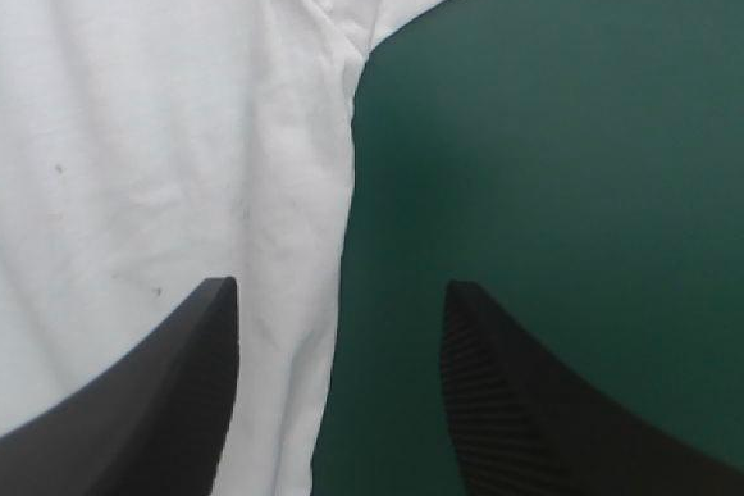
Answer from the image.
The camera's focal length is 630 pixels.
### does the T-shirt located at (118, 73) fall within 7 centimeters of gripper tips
no

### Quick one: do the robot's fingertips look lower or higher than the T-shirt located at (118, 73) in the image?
lower

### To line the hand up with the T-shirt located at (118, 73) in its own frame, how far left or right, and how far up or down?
7.3 centimeters left, then 2.5 centimeters up

